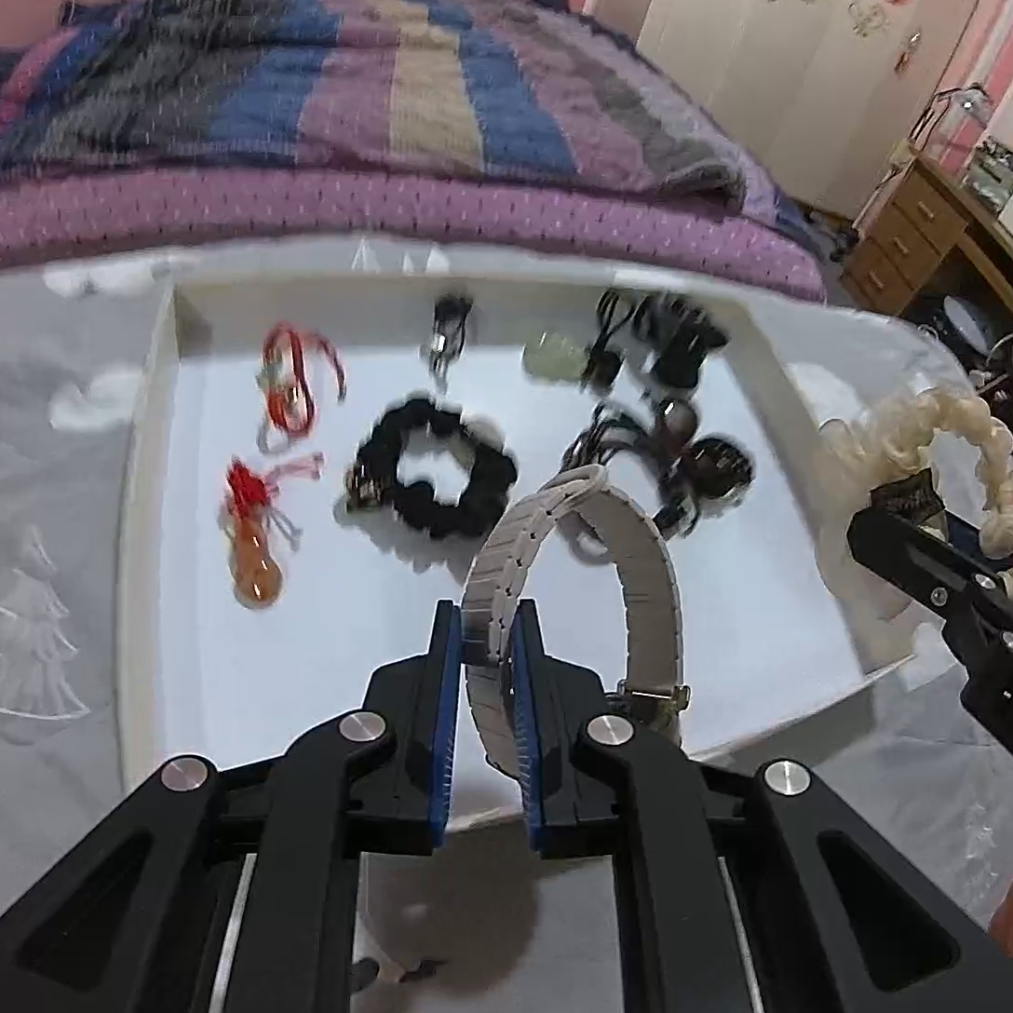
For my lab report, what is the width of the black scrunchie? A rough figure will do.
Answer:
Best guess: 64 mm.
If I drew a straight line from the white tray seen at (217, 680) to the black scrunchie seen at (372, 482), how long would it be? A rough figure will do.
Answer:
Close to 97 mm.
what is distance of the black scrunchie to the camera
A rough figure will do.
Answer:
Maybe 223 mm.
